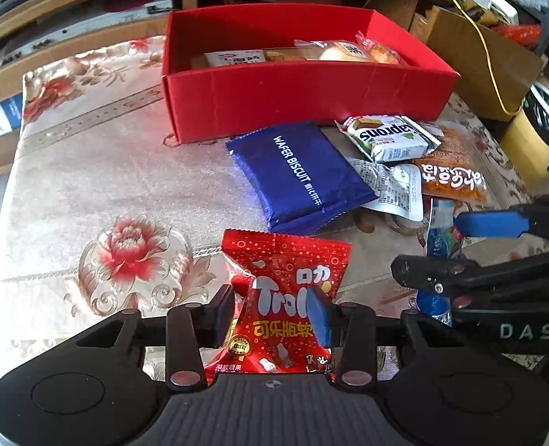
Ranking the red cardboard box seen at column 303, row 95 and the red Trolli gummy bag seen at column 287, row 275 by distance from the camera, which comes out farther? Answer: red cardboard box
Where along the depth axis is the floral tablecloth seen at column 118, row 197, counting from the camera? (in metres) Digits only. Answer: 0.199
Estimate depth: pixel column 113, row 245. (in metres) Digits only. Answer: 0.179
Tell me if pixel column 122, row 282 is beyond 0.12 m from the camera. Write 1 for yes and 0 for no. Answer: 1
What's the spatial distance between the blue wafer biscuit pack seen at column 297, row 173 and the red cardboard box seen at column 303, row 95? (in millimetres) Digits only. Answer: 71
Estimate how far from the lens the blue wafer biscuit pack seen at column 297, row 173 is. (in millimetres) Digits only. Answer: 204
